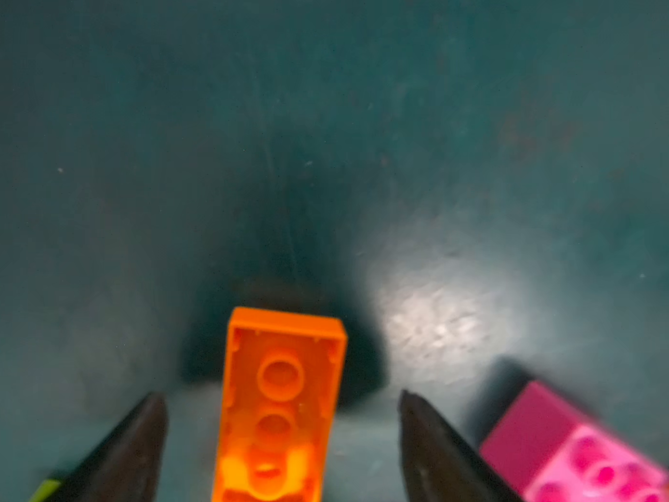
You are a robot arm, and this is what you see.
Operator: The spot at (128, 486) nearer to the lens than the spot at (504, 293)?
Robot: yes
Operator: From the camera's point of view, which is nearer: the spot at (28, 235) or the spot at (602, 441)?
Robot: the spot at (28, 235)
Operator: Is the spot at (30, 36) more in the foreground than the magenta square brick at (567, 456)?
Robot: yes
Operator: Estimate how far from the lens the spot at (238, 135) is. Measure in millimetres. Roughly is fine.
Robot: approx. 83 millimetres
Operator: Measure how far the magenta square brick at (567, 456) and the orange oblong brick at (278, 417) are from each other. Measure in millimetres. Roughly is fine.
Robot: approx. 79 millimetres
